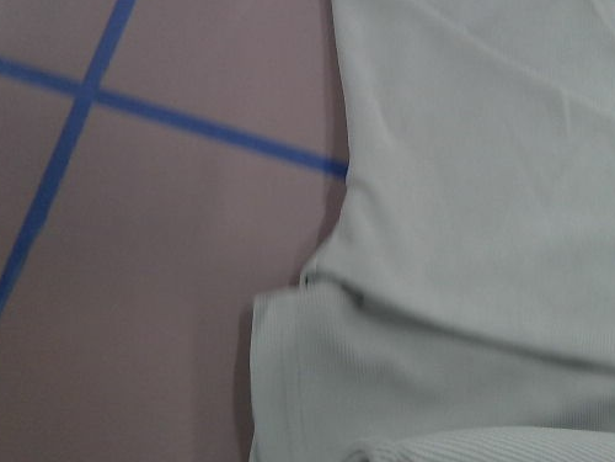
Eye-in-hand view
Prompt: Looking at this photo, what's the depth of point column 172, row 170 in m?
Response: around 0.326 m

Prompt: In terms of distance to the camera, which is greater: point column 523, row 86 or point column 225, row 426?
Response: point column 523, row 86

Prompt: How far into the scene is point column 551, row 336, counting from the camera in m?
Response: around 0.323 m

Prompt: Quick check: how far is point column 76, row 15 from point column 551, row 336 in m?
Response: around 0.338 m

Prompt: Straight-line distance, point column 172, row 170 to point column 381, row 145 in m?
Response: around 0.125 m

